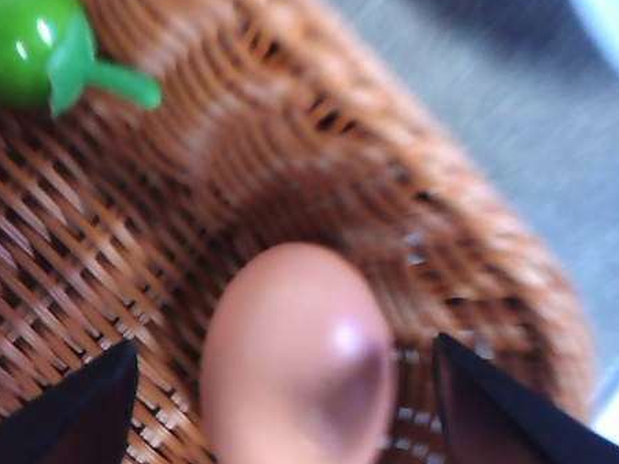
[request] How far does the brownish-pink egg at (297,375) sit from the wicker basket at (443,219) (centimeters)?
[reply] 4.5 cm
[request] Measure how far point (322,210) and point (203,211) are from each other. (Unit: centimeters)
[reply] 3.6 cm
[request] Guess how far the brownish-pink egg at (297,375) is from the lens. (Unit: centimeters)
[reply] 13.2 cm
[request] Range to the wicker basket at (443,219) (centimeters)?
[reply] 13.1 cm
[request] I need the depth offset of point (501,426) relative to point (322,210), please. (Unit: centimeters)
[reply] -5.1 cm
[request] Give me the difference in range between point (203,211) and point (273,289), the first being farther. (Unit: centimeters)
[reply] 2.7 cm
